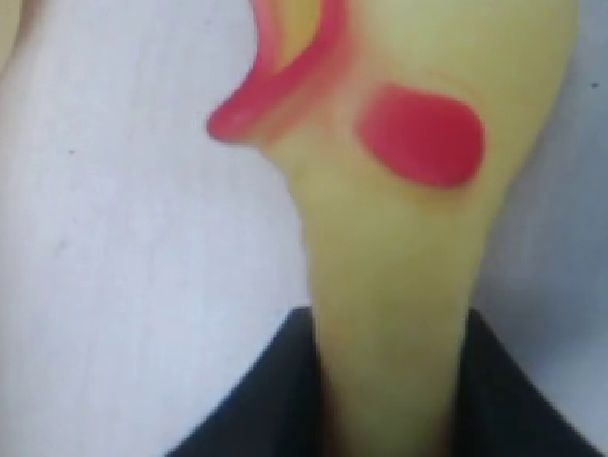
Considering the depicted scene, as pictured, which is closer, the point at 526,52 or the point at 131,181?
the point at 526,52

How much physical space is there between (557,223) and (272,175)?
0.162ft

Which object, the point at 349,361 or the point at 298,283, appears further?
the point at 298,283

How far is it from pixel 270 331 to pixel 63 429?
0.04m

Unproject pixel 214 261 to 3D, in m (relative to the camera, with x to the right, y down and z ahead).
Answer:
(-0.016, 0.006, 0.140)

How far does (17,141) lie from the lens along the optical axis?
0.15 meters

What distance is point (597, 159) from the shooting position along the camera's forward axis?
0.12 metres

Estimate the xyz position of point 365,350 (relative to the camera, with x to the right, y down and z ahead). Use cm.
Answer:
(0.8, 1.5, 9.5)

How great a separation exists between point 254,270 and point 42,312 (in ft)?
0.14

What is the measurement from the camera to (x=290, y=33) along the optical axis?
9.1 cm

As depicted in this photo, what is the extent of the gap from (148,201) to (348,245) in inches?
2.41

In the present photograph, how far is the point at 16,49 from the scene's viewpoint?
0.15 metres

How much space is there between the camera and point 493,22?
89 millimetres

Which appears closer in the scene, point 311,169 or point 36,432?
point 311,169

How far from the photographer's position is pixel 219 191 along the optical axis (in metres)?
0.14

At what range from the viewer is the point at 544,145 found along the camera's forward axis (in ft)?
0.39

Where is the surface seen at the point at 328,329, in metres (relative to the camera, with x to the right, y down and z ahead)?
(0.003, 0.013, 0.098)

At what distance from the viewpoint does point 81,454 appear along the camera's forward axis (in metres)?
0.15

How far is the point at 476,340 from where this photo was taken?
104mm

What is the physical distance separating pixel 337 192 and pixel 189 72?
0.06 meters
